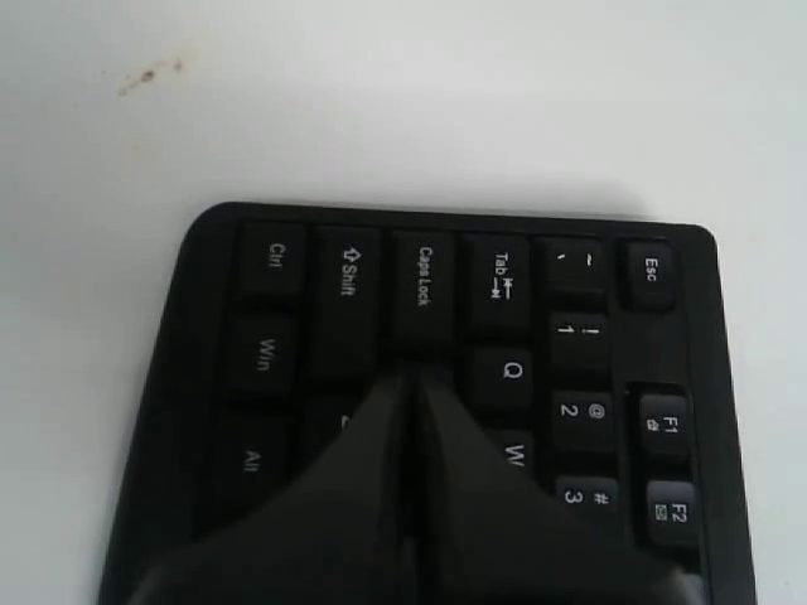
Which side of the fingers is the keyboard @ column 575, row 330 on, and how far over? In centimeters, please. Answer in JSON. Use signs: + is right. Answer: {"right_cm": 4.1}
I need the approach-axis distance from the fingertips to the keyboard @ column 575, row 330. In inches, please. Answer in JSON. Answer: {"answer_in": 1.4}
